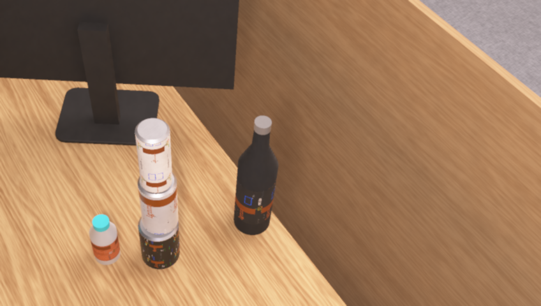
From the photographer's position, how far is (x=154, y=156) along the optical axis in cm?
98.0

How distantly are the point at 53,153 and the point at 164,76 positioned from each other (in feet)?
0.977

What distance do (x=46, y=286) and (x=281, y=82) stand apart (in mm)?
907

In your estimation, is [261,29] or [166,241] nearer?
[166,241]

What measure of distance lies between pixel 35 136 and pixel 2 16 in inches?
11.35

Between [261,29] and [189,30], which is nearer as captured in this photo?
[189,30]

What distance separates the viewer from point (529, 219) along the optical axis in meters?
1.212

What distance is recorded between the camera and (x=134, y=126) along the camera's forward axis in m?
1.443

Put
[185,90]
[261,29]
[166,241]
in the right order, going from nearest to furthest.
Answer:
[166,241]
[261,29]
[185,90]

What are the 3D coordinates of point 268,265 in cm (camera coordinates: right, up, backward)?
(-0.3, -22.3, -125.2)

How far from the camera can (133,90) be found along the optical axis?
1516 mm

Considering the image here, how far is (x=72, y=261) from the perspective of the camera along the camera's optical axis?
1.221m

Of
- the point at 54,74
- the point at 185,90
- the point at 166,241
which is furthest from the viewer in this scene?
the point at 185,90

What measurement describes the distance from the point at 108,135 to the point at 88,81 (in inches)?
5.54

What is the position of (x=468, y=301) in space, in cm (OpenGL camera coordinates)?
(46.4, -34.9, -148.0)

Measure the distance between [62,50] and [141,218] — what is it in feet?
1.380

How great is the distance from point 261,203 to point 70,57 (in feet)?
1.680

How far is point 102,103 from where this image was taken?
139.0 centimetres

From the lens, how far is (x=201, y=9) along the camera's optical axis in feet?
4.046

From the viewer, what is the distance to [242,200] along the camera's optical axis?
1.218m

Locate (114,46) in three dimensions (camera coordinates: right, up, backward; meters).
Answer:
(-0.322, 0.219, -1.302)

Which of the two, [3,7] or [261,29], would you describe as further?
[261,29]

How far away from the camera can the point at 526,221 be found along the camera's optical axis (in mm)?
1221
